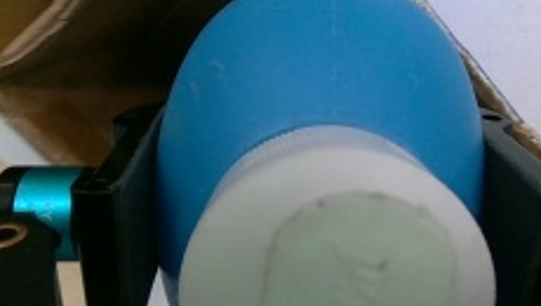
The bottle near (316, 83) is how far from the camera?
Seen from the camera, the bottle near (316, 83) lies at a depth of 8.2 cm.
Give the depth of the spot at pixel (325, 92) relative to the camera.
Seen from the camera, the spot at pixel (325, 92) lies at a depth of 8.1 cm.
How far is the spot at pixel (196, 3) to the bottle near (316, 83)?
The spot at pixel (196, 3) and the bottle near (316, 83) are 21.5 cm apart.
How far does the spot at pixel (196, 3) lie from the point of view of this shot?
The camera sees the spot at pixel (196, 3) at a depth of 27.9 cm.
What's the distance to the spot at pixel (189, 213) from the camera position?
The distance from the camera to the spot at pixel (189, 213) is 8.6 cm.
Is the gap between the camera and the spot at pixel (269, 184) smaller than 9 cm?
yes
